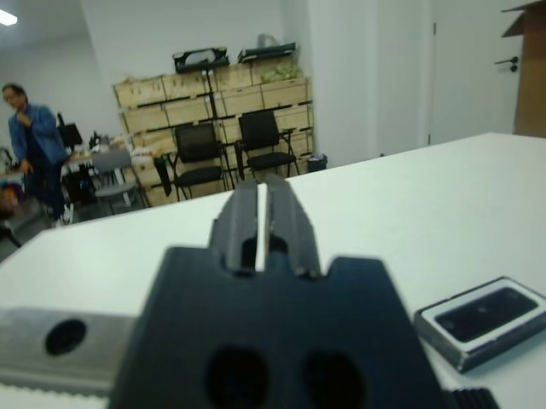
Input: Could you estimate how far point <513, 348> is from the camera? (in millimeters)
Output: 189 mm.
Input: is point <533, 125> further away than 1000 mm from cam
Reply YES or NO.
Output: YES.
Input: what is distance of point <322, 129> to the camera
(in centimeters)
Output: 256.7 cm.
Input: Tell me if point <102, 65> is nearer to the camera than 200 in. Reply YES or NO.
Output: YES.
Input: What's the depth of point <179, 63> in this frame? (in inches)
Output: 95.6 in.
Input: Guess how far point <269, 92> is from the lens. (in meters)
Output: 2.486 m.
